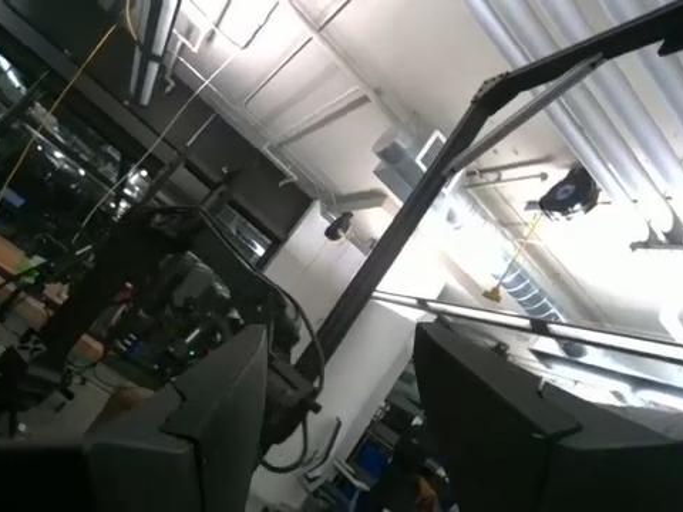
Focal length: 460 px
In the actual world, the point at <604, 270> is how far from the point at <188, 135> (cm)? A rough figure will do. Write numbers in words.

four hundred seven centimetres

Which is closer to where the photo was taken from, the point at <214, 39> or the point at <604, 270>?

the point at <604, 270>

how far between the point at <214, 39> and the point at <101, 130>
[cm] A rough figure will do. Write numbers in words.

one hundred fifty-one centimetres

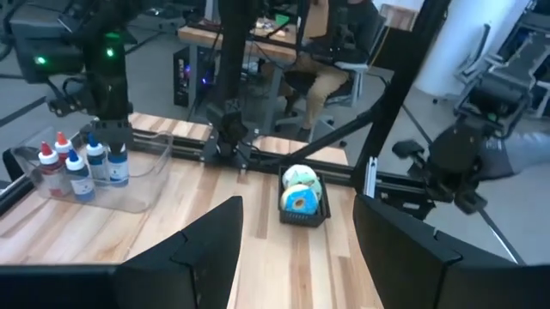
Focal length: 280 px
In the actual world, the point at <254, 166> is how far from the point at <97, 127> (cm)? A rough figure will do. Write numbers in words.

forty centimetres

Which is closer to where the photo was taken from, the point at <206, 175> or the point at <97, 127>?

the point at <97, 127>

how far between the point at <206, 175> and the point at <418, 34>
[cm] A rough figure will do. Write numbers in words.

fifty-six centimetres

